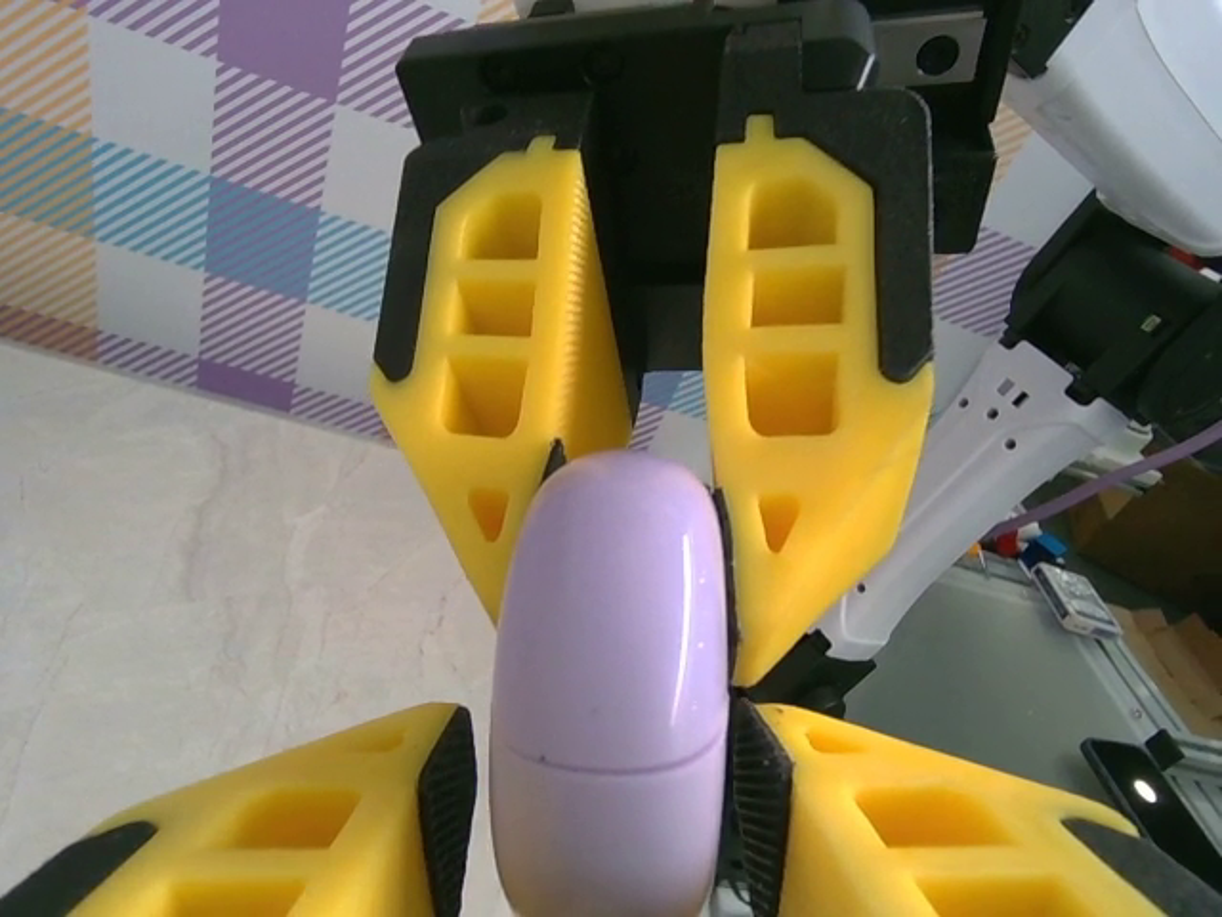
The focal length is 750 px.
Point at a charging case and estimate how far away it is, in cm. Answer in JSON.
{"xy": [611, 650], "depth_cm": 6.4}
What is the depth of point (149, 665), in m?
0.441
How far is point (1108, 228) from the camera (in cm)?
34.5
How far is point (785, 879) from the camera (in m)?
0.069
